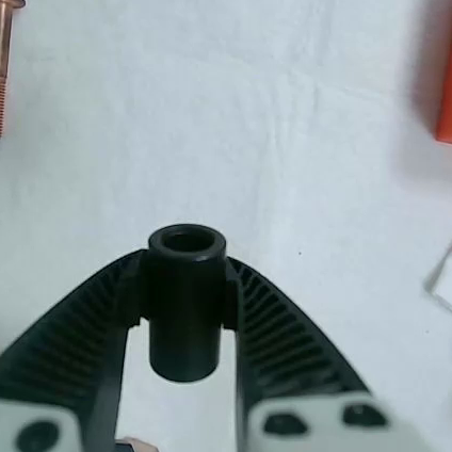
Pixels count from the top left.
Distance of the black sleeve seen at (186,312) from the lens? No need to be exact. around 121 mm
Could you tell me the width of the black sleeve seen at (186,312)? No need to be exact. around 21 mm
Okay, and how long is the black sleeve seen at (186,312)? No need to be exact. around 42 mm
